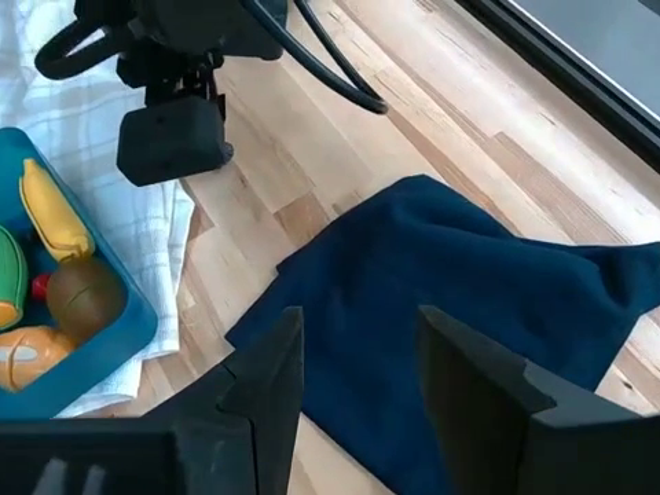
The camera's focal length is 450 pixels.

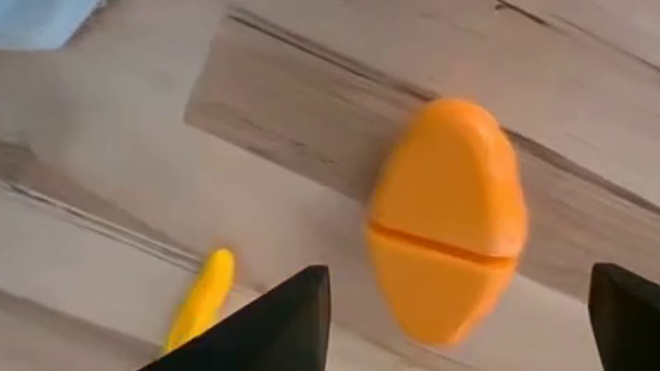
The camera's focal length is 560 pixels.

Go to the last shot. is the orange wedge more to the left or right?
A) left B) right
B

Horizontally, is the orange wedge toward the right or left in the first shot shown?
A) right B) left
B

